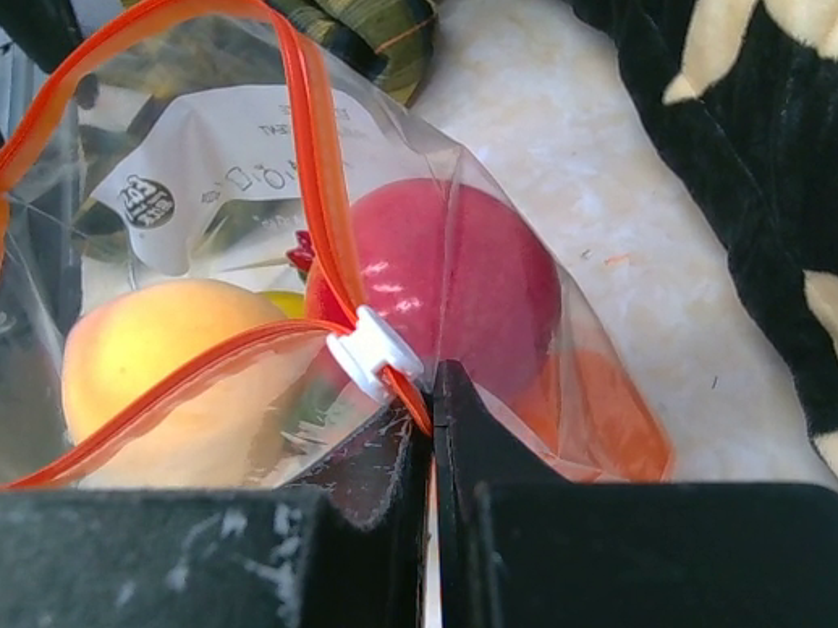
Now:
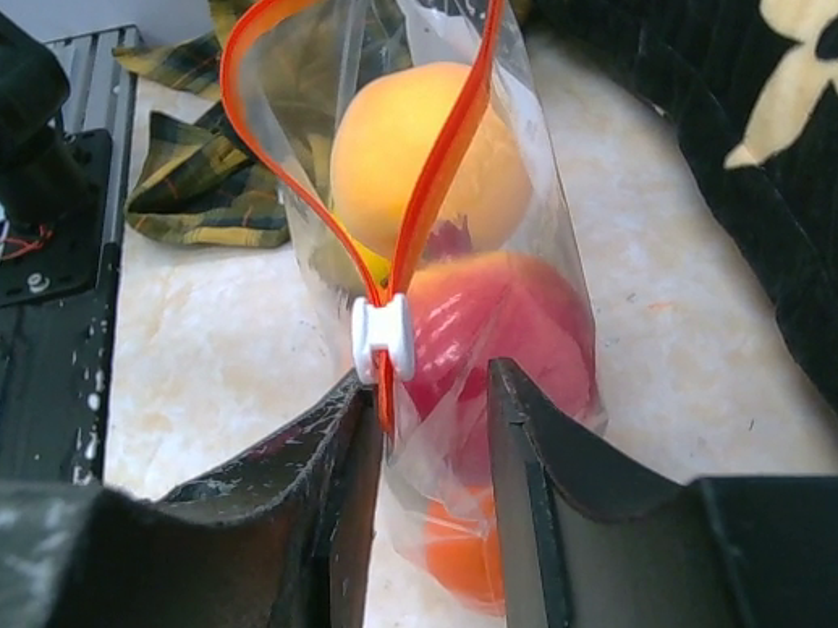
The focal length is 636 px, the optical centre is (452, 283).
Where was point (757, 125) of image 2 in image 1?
[692, 52]
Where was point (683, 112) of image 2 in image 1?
[622, 38]
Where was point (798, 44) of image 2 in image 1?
out of view
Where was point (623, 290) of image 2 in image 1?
[577, 247]
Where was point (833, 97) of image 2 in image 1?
[764, 17]
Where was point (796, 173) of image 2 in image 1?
[735, 107]
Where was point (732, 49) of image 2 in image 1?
out of view
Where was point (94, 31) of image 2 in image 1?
hidden
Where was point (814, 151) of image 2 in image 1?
[750, 81]
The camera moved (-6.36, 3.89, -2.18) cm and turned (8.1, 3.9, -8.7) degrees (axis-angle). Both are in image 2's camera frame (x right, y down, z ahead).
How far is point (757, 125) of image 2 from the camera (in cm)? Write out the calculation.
Match in image 1: (692, 52)
Lens distortion: small
Corrected for the turn = (692, 52) rotated by (-8.1, -3.9, 8.7) degrees = (660, 186)
Disparity in x = 660 − 757 = -97 px
Pixels from centre = 660 − 452 = 208 px
Depth = (focal length × move right − pixels from centre × move ahead) / disparity = (636 × (-6.36) − 208 × (-2.18)) / (-97) = (-4044.96 − (-453.44)) / (-97) = -3591.52 / (-97) = 37.0 cm
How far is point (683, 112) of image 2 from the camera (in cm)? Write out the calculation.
Match in image 1: (622, 38)
Lens distortion: small
Corrected for the turn = (622, 38) rotated by (-8.1, -3.9, 8.7) degrees = (597, 163)
Disparity in x = 597 − 683 = -86 px
Pixels from centre = 597 − 452 = 145 px
Depth = (focal length × move right − pixels from centre × move ahead) / disparity = (636 × (-6.36) − 145 × (-2.18)) / (-86) = (-4044.96 − (-316.1)) / (-86) = -3728.86 / (-86) = 43.4 cm
